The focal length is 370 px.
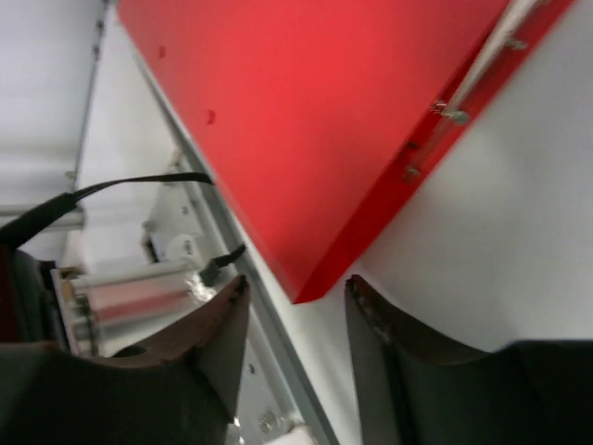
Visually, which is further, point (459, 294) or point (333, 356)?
point (333, 356)

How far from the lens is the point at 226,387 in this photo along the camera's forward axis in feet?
0.312

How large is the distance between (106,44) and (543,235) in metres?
0.433

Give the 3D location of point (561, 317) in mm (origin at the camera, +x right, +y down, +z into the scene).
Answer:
(76, 27, 105)

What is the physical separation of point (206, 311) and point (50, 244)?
0.635m

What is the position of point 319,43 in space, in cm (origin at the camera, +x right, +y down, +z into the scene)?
(0.7, -7.1, 14.1)

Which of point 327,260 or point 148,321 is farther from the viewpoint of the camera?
point 148,321

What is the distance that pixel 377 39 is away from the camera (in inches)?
4.77

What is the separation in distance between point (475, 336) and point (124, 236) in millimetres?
363

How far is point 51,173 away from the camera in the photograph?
0.550 meters

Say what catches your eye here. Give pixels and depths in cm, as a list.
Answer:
- grey rail [264,320]: 22.0 cm

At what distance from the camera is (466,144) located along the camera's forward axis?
121 millimetres

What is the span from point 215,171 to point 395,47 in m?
0.119

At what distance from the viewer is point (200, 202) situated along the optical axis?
247 millimetres

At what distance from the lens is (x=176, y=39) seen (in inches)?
8.96

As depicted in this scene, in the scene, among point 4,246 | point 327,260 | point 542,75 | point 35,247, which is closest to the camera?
point 542,75

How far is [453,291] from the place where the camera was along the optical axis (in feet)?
0.423

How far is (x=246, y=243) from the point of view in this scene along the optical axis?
22.8cm
